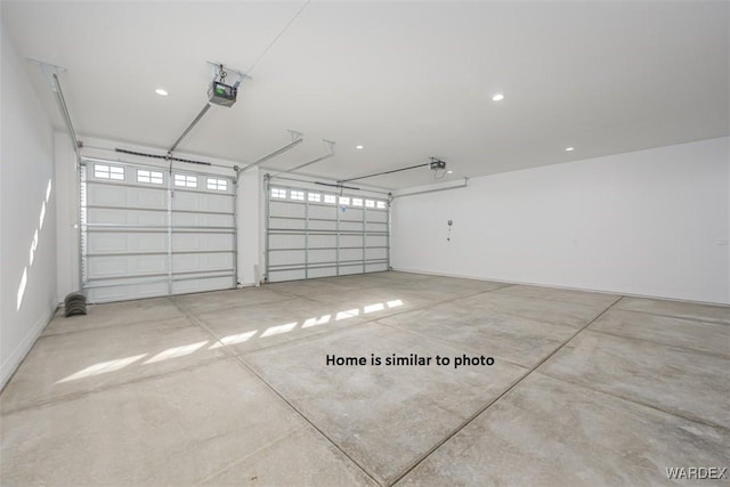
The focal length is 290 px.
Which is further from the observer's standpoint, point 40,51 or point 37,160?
point 37,160

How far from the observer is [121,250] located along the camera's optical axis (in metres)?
5.67

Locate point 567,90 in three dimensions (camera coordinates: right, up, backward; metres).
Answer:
(2.54, 1.91, -3.66)

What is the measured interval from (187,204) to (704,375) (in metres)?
8.22

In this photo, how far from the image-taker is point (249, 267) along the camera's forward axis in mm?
7383

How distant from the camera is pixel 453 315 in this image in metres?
4.70

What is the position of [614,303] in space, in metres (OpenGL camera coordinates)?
(4.74, -1.15, -5.55)

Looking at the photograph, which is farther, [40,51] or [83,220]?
[83,220]

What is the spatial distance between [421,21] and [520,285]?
701 centimetres

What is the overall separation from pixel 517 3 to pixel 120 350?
4.99 meters

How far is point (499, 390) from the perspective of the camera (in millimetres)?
2381

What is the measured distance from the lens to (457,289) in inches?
283

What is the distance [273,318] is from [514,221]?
6.81 metres

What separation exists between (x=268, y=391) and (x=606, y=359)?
3.30 meters

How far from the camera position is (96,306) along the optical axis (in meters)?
5.21

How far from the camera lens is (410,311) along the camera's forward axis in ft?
16.1

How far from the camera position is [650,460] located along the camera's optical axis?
1632mm

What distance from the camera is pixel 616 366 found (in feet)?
9.27

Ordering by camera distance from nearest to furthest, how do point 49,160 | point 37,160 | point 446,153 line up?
1. point 37,160
2. point 49,160
3. point 446,153

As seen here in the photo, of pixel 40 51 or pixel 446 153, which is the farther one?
pixel 446 153

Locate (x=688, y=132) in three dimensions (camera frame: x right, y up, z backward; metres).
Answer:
(5.65, 1.93, -5.11)

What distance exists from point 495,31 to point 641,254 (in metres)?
6.25

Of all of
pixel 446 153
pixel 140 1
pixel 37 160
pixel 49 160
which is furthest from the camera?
pixel 446 153
